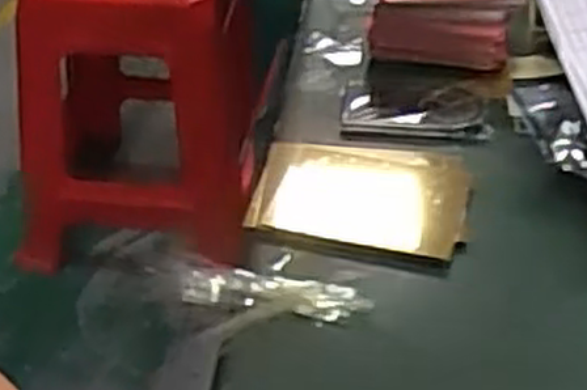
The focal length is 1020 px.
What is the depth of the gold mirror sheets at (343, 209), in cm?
56.6
